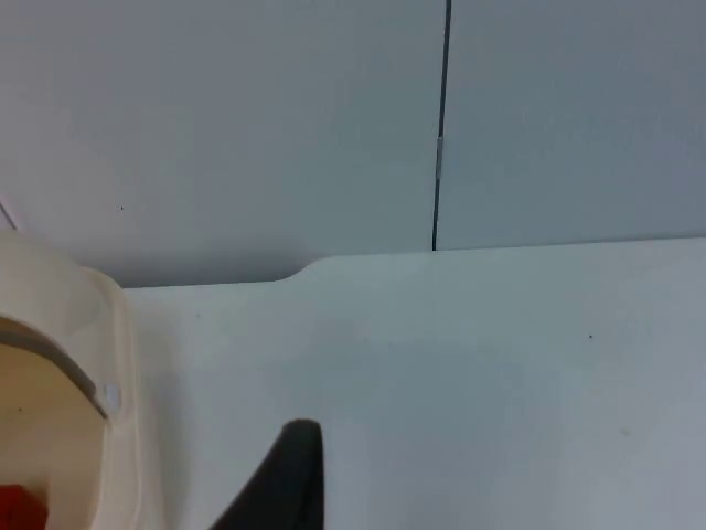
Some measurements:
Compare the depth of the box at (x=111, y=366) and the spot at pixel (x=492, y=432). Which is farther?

The spot at pixel (x=492, y=432) is the more distant one.

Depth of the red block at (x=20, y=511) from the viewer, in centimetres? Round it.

I'd estimate 49 centimetres.

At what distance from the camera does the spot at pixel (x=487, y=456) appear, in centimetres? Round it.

54 centimetres.

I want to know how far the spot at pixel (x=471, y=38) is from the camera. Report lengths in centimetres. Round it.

Somewhere near 49 centimetres.

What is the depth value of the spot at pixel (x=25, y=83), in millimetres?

515 millimetres from the camera.

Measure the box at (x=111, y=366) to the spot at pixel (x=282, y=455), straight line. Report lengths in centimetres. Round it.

Straight line: 36 centimetres.

